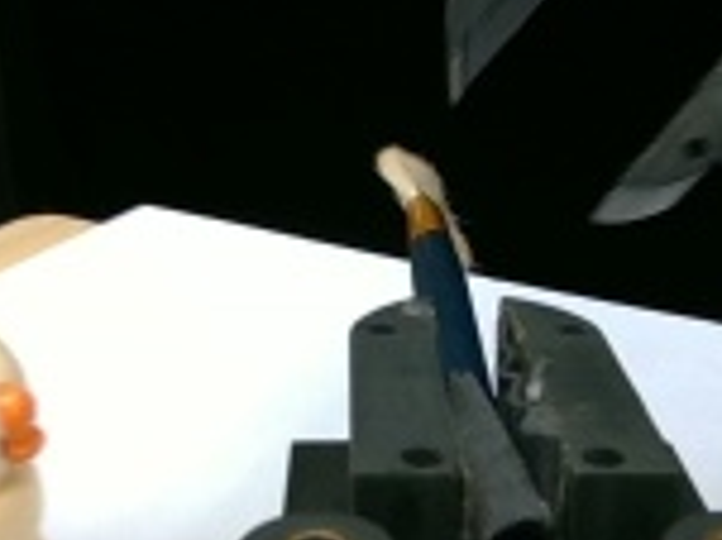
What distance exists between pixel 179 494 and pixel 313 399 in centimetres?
8.9

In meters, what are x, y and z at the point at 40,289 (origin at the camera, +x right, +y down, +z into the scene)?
(-0.177, 0.011, 0.576)

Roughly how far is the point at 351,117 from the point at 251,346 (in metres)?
0.748

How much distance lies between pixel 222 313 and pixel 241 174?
0.806 meters

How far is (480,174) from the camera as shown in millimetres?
1172

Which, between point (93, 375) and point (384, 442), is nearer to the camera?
point (384, 442)

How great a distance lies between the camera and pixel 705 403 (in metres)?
0.469

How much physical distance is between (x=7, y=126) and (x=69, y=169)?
0.104 m

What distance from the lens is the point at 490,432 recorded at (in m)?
0.101

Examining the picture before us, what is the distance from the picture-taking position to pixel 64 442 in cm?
43.3

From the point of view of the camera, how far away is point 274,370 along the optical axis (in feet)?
1.622

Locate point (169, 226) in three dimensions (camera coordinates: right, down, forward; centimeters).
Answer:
(-12.3, -2.7, 67.5)

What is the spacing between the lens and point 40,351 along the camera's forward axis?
20.01 inches

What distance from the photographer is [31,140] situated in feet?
4.791

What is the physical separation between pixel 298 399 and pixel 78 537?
12.6cm

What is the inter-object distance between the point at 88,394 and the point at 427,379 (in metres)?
0.399

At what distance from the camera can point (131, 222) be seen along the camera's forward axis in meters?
0.680

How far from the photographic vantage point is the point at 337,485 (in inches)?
3.57

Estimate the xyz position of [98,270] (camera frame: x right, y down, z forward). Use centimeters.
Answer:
(-15.2, 0.1, 60.6)
